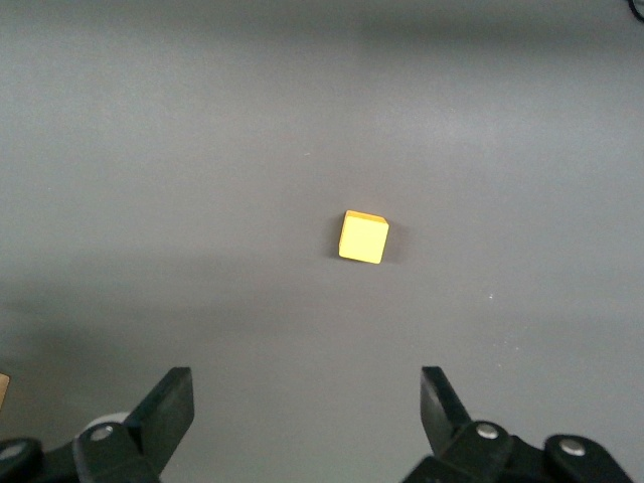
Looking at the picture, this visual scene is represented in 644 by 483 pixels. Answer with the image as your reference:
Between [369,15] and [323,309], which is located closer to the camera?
[369,15]

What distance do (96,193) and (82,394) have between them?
0.999ft

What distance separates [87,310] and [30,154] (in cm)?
22.0

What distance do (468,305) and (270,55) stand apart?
411mm

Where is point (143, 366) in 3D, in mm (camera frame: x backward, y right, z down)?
(-562, -263, 180)

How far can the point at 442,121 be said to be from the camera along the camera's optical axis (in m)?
0.48

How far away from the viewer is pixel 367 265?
520 millimetres

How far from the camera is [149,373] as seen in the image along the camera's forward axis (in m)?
0.56

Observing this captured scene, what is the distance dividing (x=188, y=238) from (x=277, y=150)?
167mm

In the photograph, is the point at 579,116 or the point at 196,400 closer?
the point at 579,116

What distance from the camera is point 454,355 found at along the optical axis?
545 millimetres

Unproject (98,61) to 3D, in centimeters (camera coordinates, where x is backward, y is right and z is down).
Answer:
(-47.5, -27.9, -22.3)

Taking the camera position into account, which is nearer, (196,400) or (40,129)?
(40,129)

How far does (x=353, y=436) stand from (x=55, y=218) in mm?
520

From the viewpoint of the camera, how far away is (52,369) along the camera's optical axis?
1.859 ft

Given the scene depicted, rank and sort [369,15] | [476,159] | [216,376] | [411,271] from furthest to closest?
[216,376] → [411,271] → [476,159] → [369,15]

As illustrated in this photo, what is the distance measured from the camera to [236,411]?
1.880 ft

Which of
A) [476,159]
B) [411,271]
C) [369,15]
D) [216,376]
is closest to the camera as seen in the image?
[369,15]

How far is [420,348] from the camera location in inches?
21.43

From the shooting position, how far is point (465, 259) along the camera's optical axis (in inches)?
20.27

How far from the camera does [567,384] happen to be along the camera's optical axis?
1.807ft

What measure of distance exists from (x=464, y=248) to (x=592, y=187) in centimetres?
17.6

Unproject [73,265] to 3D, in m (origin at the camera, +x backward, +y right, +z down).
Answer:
(-0.532, -0.346, 0.030)
